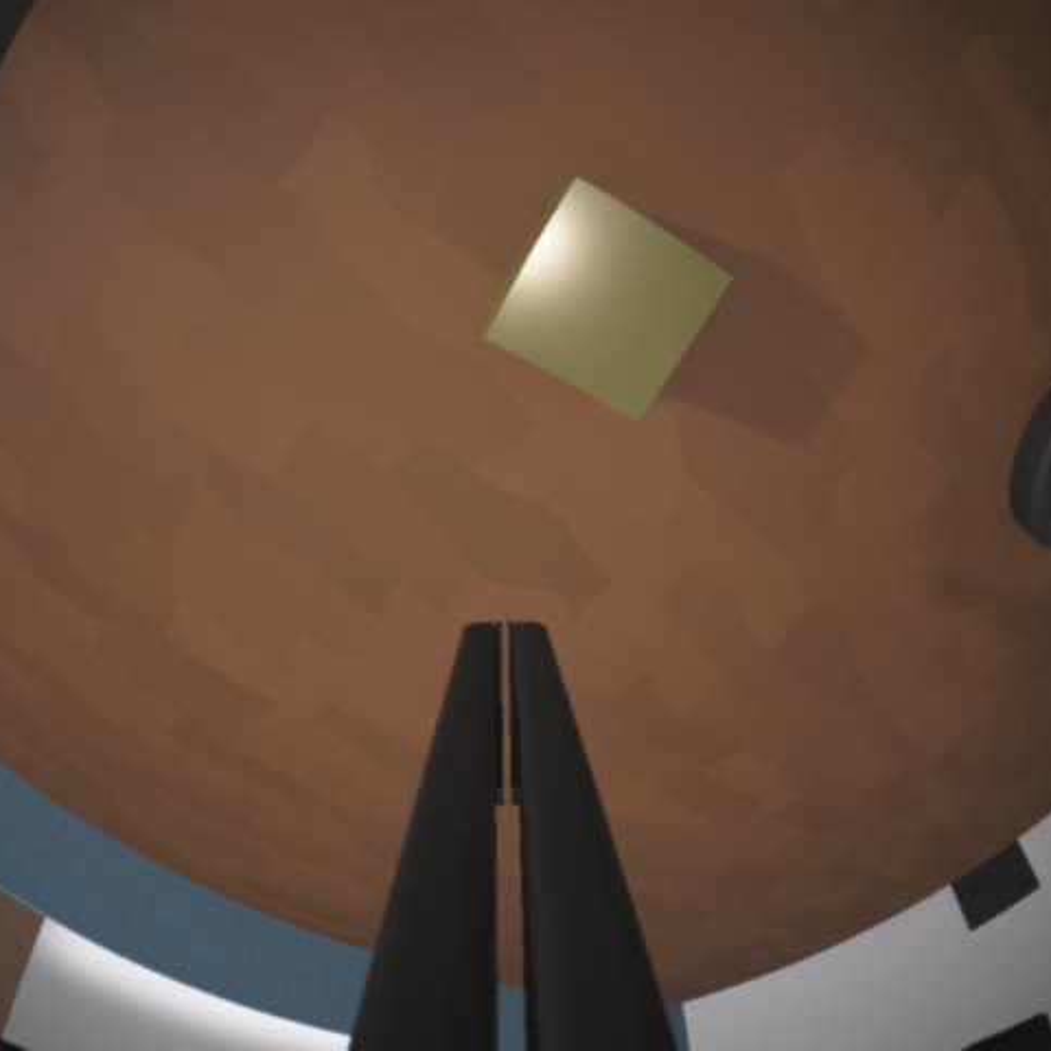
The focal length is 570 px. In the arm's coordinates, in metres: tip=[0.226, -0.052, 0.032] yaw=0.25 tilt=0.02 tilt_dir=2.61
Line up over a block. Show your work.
Block: at (605, 298)
Spot straight below the gripper: (505, 415)
Gap right in the image ~ 0.024 m
Gap up in the image ~ 0.045 m
Image right, in the arm's axes = (cos(yaw), sin(yaw)) = (cos(0.25), sin(0.25)) = (0.969, 0.247)
Image up, in the arm's axes = (-sin(yaw), cos(yaw)) = (-0.247, 0.969)
Move = gap right * image right + gap up * image up = 0.024 * (0.969, 0.247) + 0.045 * (-0.247, 0.969) = (0.012, 0.050) m
Target = tip + move = (0.226, -0.052) + (0.012, 0.050) = (0.238, -0.002) m
Distance to move = sqrt(0.012**2 + 0.050**2) = 0.051 m
Lined up before moving (within 0.02 m)? 0.051 >= 0.02, so no
